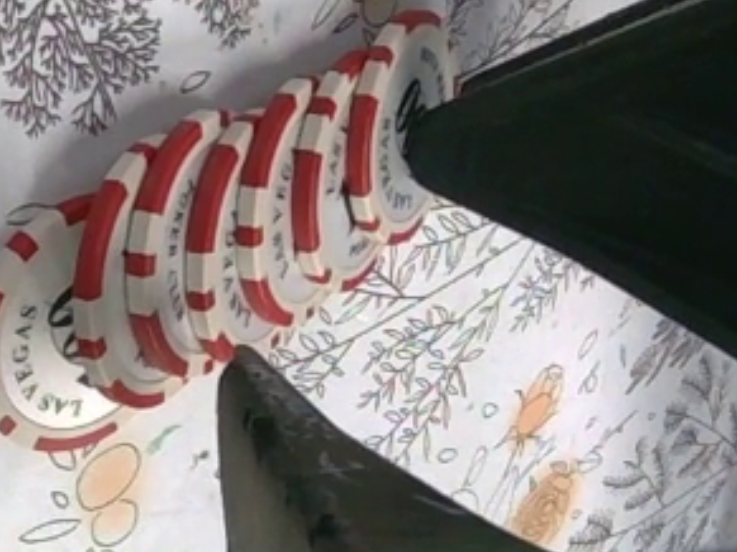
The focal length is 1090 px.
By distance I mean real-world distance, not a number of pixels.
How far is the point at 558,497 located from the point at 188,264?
183 mm

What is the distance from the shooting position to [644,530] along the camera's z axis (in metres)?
0.363

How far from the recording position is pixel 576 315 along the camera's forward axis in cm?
28.1

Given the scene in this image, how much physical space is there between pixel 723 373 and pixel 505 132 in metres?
0.213

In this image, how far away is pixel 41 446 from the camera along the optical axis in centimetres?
16.0

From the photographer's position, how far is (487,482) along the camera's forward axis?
275mm

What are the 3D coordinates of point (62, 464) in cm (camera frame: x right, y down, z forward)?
(-4.8, 3.0, 16.5)

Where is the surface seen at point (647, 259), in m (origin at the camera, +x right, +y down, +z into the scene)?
(0.039, -0.003, 0.175)

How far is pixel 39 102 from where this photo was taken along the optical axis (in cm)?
14.0

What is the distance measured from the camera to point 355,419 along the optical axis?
0.223 metres

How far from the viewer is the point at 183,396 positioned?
0.182m

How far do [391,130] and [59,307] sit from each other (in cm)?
6.2

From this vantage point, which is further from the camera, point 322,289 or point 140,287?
point 322,289

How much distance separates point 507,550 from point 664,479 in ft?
0.946

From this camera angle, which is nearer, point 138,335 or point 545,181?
point 138,335

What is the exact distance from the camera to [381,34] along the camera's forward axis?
0.617 ft

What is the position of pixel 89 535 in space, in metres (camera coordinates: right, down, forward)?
(-0.046, 0.043, 0.176)

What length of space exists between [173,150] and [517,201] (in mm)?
58

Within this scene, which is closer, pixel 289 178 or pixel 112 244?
pixel 112 244

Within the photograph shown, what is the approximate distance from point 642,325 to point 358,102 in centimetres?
15.9

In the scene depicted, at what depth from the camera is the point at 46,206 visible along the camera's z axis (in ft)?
0.482
